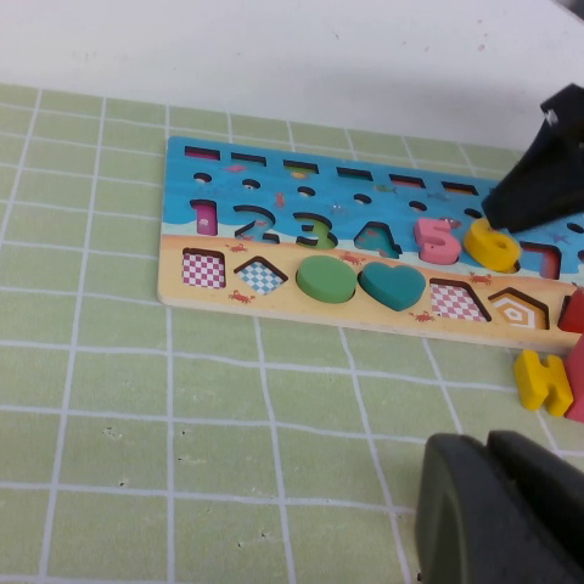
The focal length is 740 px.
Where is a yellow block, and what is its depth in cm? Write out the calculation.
Pixel: (544, 383)
Endpoints: (536, 353), (550, 413)
Apparent size = √((550 − 536)² + (413 − 353)²) = 62 px
Physical size ≈ 3.2 cm
Depth = focal length × physical size / apparent size = 740 × 3.2 / 62 = 38.2 cm
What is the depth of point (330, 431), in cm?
33.3
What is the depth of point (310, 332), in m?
0.381
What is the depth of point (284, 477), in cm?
30.8
